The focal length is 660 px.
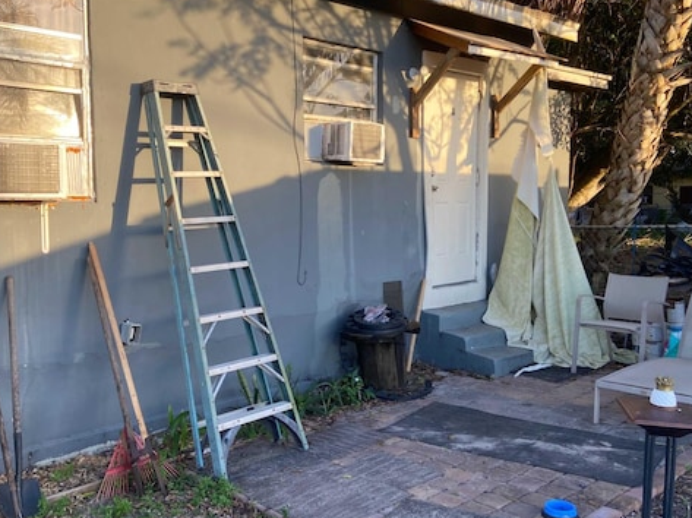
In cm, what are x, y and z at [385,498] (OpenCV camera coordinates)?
(21, 129, 362)

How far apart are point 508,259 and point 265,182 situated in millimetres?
2996

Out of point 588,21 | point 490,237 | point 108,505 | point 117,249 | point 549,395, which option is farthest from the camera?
point 588,21

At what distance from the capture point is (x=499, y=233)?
7.34 metres

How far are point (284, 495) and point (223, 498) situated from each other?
34cm

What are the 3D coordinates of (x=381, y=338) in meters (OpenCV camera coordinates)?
(0.27, 0.63, 5.27)

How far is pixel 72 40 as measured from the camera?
3966 millimetres

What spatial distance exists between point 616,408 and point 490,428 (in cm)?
110

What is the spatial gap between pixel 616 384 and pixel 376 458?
5.56 feet

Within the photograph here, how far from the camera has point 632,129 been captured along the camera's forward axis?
25.0 feet

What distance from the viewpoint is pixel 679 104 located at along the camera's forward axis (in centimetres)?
946

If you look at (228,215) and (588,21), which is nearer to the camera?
(228,215)

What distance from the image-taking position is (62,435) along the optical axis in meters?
3.97

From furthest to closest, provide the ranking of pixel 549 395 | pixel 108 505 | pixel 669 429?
1. pixel 549 395
2. pixel 108 505
3. pixel 669 429

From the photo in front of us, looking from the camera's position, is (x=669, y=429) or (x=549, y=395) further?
(x=549, y=395)

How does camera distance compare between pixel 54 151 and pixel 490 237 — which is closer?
pixel 54 151

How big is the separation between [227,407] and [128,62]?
2515mm

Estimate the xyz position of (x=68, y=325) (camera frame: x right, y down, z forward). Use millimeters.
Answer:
(-1706, 409, 3974)

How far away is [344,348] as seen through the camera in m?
5.70

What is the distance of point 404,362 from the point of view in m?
5.68

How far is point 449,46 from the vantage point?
19.3ft

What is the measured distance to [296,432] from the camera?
4.31 metres

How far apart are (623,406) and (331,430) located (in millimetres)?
2209
